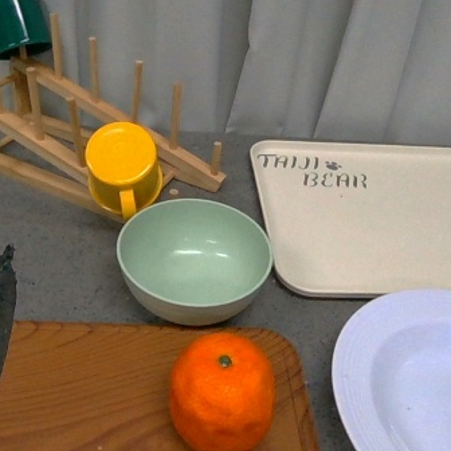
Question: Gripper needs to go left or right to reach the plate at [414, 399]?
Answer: Right.

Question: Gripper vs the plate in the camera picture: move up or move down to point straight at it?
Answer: It has to go down to point at the plate.

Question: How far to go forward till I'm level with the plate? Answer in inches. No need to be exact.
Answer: I'd say 8 inches.

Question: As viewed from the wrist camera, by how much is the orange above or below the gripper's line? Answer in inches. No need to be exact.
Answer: 8 inches down relative to the gripper axis.

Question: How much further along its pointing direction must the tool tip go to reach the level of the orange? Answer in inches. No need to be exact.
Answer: About 6 inches along the axis.

